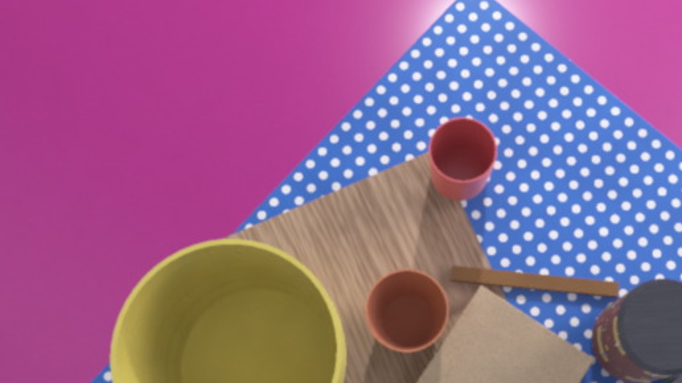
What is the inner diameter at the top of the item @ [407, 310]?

6.4cm

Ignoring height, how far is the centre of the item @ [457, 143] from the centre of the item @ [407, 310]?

14.3cm

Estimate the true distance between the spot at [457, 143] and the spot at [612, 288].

18.9cm

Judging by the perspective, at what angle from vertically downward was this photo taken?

16 degrees

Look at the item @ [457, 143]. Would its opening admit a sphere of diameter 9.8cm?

no

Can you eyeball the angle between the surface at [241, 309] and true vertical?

90 degrees

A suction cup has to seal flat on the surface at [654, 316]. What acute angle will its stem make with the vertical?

0 degrees

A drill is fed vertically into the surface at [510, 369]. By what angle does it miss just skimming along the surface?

90 degrees

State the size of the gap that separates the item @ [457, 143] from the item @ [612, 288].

6.1cm

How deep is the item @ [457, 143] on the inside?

6.8cm

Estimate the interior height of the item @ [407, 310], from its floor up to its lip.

7.0cm

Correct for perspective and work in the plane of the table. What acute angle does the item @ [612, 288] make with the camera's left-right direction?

7 degrees

